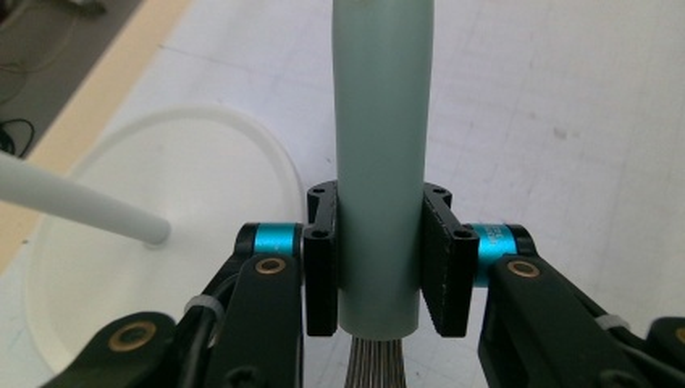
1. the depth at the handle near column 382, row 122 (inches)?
approx. 3.0 inches
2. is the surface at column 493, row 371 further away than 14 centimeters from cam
no
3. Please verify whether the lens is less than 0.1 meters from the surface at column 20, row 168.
no
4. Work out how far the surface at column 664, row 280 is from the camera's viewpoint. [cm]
approx. 19.6 centimeters
